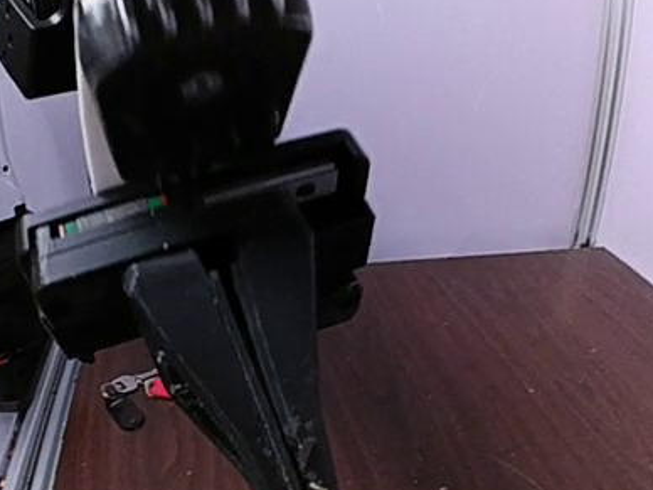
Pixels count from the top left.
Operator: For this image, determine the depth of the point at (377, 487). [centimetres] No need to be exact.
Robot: 39 centimetres
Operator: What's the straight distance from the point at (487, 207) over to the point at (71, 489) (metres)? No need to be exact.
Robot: 0.65 metres
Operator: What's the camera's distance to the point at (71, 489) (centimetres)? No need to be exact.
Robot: 36 centimetres
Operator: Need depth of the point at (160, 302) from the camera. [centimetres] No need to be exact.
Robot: 13 centimetres
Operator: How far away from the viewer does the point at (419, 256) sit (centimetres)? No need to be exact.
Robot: 81 centimetres
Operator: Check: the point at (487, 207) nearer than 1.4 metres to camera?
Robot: yes
